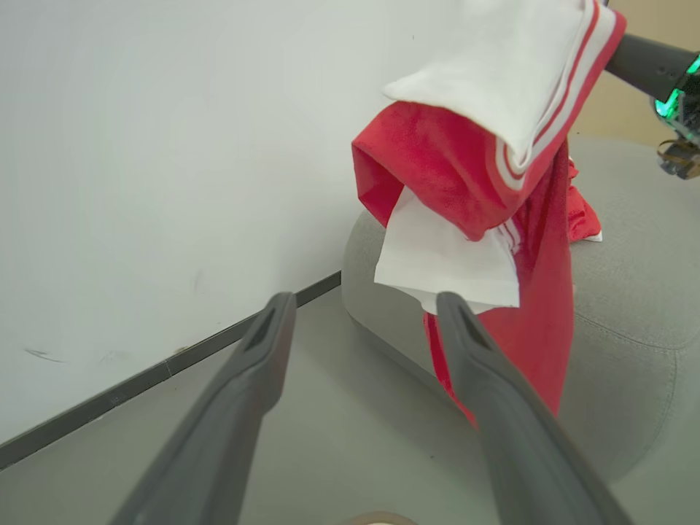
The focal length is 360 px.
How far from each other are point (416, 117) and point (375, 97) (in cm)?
68.3

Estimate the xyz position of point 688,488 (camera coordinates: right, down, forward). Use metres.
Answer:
(0.563, 0.379, 0.536)

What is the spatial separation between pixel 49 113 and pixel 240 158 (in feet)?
0.884

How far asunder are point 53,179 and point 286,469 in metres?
0.541

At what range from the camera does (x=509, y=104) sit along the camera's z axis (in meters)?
0.146

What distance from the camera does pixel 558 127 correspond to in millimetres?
157

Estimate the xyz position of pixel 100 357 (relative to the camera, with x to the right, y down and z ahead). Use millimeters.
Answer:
(-425, 163, 626)

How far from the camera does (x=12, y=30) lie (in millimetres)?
388

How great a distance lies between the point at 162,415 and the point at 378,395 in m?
0.396

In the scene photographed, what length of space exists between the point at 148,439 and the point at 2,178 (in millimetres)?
455

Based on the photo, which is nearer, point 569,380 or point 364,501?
point 569,380

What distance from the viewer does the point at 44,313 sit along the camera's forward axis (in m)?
0.539

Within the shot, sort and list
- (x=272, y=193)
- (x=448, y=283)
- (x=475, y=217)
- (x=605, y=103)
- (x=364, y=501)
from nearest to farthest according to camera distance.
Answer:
(x=475, y=217)
(x=448, y=283)
(x=364, y=501)
(x=272, y=193)
(x=605, y=103)

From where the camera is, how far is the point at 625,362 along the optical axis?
372 millimetres

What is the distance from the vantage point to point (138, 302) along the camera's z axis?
0.631 meters

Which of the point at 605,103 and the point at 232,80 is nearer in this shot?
the point at 232,80

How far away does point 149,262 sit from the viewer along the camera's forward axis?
0.617 m

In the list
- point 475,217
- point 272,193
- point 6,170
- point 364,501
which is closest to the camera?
point 475,217

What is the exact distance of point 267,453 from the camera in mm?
603

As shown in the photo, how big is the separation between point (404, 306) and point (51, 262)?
1.723 ft

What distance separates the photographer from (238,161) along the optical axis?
0.644 meters

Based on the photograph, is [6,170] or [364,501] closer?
[6,170]

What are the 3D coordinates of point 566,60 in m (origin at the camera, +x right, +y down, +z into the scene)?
(0.097, -0.092, 0.150)
